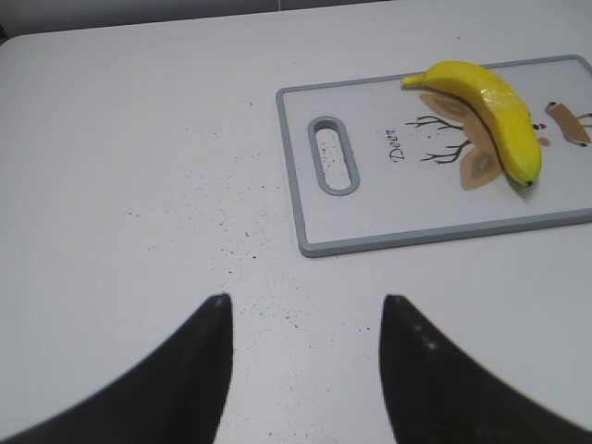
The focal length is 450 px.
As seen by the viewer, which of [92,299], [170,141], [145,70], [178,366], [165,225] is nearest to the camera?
[178,366]

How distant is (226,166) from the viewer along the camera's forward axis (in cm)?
46.1

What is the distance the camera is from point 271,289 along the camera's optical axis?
37.6cm

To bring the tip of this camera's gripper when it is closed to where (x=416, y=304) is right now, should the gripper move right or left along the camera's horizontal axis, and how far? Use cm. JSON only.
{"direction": "right", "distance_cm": 9.1}

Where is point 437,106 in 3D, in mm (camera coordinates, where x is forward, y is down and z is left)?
(493, -110, -150)

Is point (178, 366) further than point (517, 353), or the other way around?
point (517, 353)

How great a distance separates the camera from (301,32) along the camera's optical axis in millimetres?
600

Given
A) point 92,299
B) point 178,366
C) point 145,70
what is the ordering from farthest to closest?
point 145,70 → point 92,299 → point 178,366

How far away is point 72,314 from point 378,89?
0.381 m

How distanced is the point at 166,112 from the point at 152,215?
146mm

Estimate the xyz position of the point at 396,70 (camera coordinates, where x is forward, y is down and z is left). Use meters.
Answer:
(0.543, -0.165, -0.116)

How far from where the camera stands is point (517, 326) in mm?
347

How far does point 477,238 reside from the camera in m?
0.397

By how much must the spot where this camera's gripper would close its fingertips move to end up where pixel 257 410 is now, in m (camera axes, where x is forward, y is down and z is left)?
(0.199, 0.108, 0.031)

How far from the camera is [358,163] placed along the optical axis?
1.478 feet

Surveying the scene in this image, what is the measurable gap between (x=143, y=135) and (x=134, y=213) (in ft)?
0.350

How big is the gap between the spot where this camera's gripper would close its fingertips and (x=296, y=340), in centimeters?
23.8

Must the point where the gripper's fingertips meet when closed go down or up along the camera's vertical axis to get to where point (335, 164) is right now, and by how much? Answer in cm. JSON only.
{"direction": "up", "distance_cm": 7.7}

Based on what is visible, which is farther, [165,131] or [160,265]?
[165,131]

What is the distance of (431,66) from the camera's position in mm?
545

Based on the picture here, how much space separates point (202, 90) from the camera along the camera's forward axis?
53.8 cm

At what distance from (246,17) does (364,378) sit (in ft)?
1.657

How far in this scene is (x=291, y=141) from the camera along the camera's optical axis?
475 mm

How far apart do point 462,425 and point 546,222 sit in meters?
0.380

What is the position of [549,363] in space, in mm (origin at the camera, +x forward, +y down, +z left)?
(329, 111, -180)

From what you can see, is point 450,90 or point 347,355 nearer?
point 347,355
